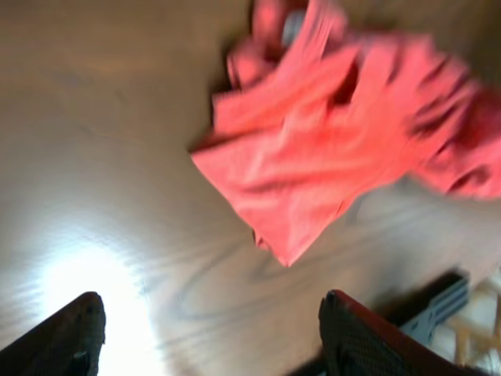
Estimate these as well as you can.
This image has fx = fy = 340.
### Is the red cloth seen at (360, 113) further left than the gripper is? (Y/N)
N

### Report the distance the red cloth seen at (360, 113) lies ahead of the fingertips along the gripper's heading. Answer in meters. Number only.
0.268

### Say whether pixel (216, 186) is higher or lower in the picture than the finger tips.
higher

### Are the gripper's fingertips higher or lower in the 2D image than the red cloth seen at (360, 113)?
lower

